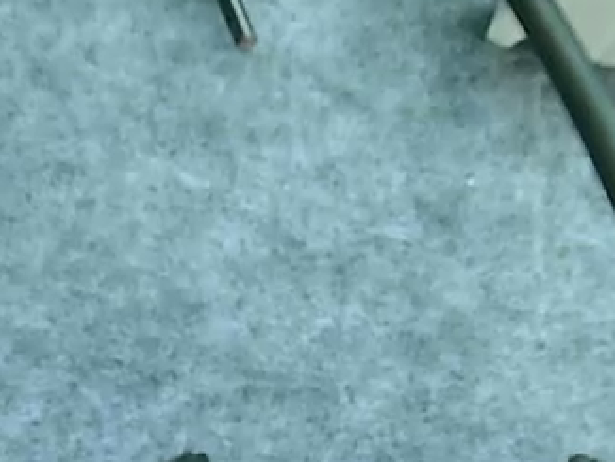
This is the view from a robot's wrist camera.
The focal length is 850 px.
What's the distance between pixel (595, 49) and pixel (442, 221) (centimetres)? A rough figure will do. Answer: 3 cm.
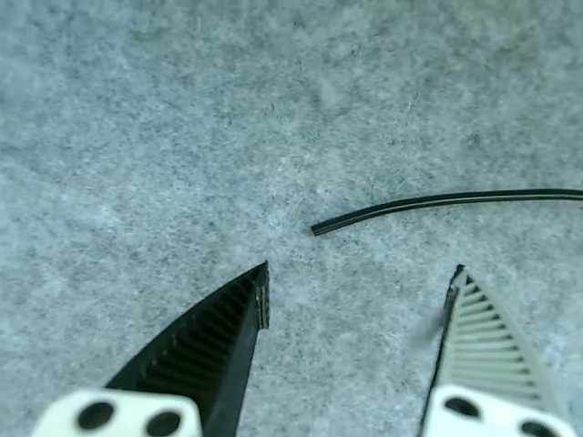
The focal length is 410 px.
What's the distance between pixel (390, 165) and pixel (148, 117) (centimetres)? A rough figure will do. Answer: 8 cm.
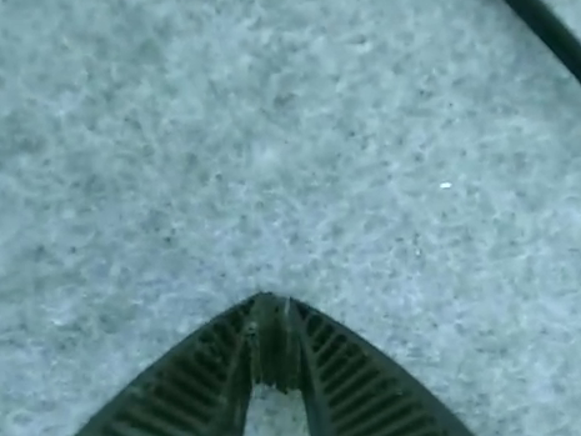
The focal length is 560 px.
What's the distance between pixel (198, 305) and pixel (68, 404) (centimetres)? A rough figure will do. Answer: 4 cm.
